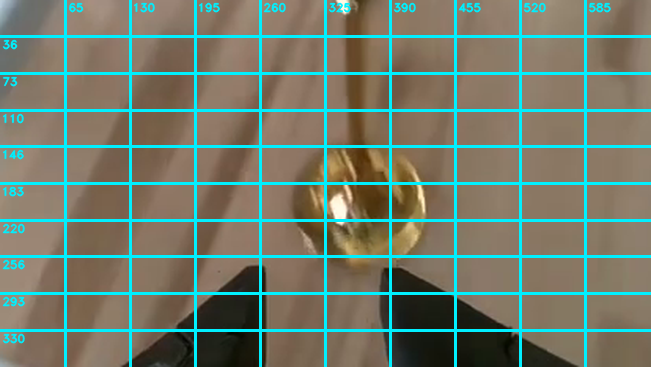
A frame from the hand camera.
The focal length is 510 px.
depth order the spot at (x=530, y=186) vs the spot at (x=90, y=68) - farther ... the spot at (x=90, y=68)
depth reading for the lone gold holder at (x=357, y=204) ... 263mm
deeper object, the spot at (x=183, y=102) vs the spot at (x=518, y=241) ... the spot at (x=183, y=102)
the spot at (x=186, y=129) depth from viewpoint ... 301mm
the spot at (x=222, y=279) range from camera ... 263mm
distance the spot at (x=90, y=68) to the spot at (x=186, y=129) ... 86mm
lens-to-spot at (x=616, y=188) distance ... 273mm
